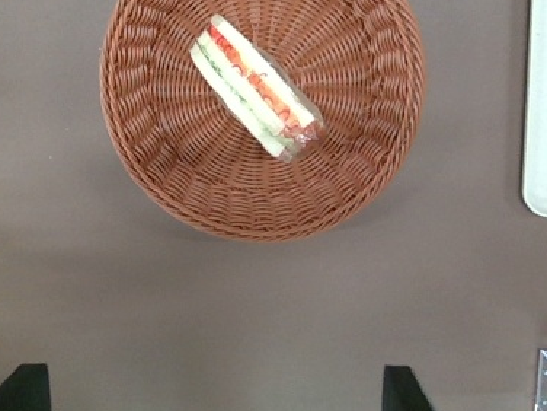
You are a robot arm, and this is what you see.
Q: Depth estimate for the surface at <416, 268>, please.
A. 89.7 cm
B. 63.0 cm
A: B
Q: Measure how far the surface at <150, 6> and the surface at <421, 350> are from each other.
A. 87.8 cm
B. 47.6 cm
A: B
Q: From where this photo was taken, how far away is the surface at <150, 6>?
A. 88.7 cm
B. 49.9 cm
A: B
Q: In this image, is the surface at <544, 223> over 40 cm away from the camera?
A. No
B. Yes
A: B
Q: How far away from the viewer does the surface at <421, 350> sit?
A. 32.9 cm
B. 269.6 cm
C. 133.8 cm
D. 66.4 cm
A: D
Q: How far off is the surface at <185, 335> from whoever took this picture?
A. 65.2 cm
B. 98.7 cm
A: A
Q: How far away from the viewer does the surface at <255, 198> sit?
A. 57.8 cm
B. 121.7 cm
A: A
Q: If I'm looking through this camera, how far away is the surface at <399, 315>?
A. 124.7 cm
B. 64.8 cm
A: B
